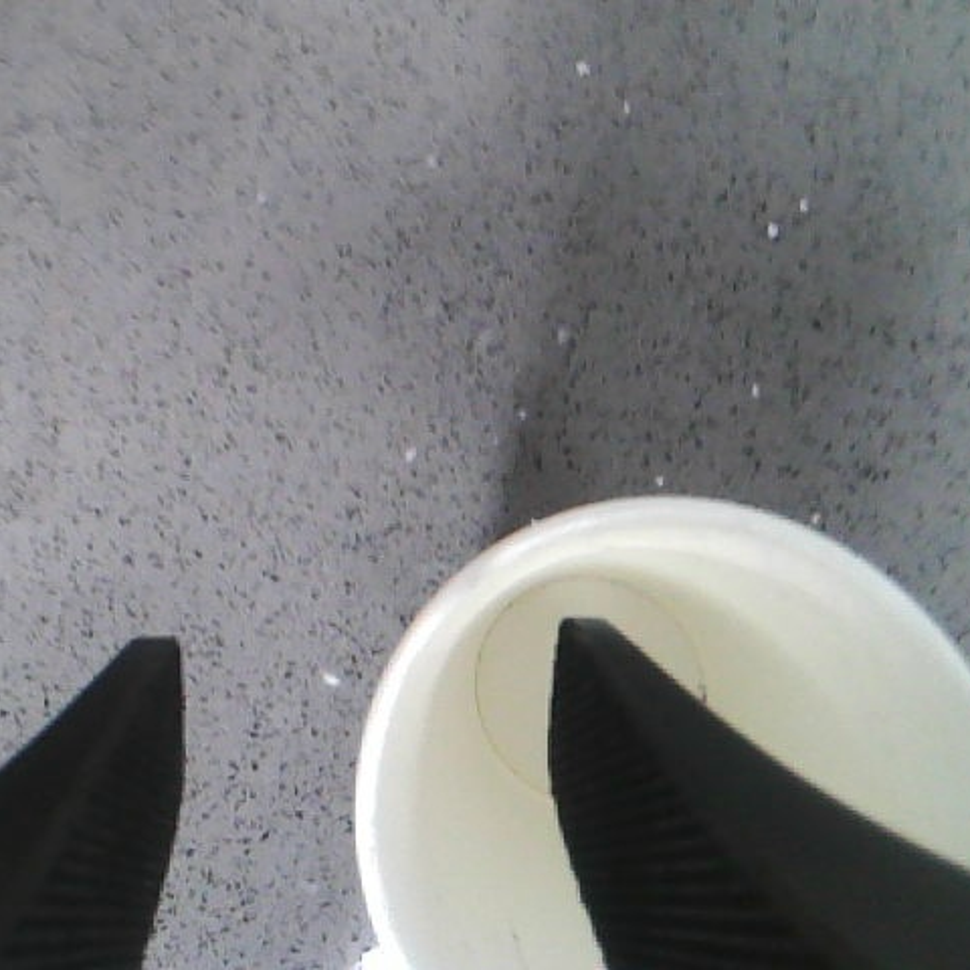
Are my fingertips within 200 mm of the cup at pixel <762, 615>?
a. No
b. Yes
b
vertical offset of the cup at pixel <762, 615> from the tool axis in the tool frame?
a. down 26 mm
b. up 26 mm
a
